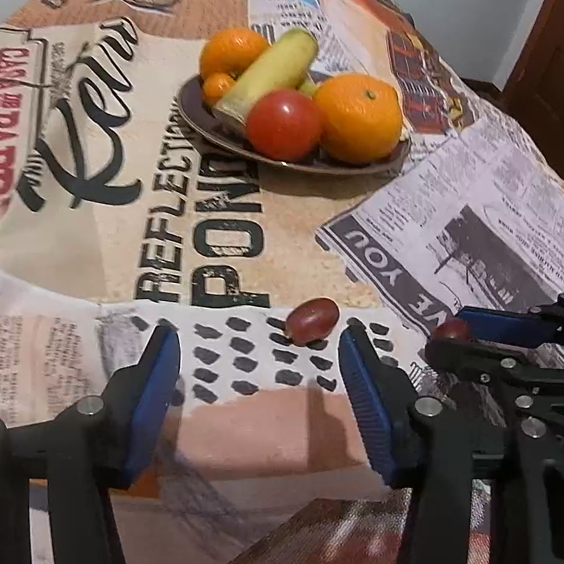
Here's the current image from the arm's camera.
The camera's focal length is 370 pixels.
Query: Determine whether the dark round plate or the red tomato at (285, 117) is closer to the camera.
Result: The red tomato.
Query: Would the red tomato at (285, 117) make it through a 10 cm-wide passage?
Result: Yes.
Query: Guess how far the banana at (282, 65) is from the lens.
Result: 25.6 cm.
